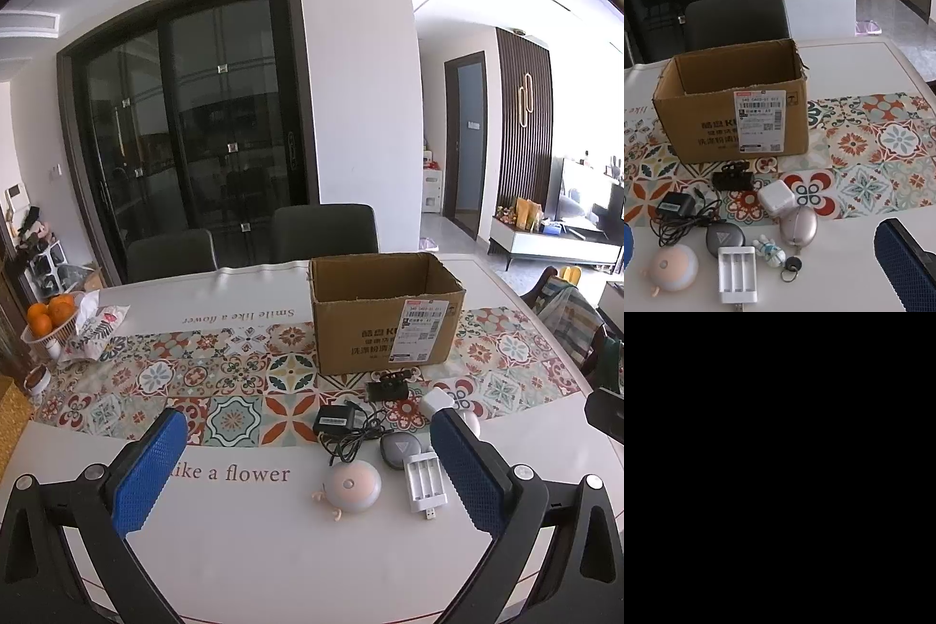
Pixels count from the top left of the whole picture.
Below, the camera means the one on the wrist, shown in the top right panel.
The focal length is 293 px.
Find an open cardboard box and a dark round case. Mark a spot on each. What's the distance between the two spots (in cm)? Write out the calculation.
Open cardboard box: at (735, 111), depth ≈ 43.6 cm
Dark round case: at (724, 239), depth ≈ 37.9 cm
Offset in the image plane ≈ 17.7 cm
Depth offset = 43.6 − 37.9 = 5.7 cm
Distance = √(offset in the image plane² + depth offset²) = √(17.7² + 5.7²) = 18.6 cm
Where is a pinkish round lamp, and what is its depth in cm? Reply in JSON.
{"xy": [673, 267], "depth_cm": 35.0}
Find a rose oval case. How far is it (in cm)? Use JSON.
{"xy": [799, 229], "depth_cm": 37.1}
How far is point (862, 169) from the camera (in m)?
0.46
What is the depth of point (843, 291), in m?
0.32
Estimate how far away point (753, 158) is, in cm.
51.0
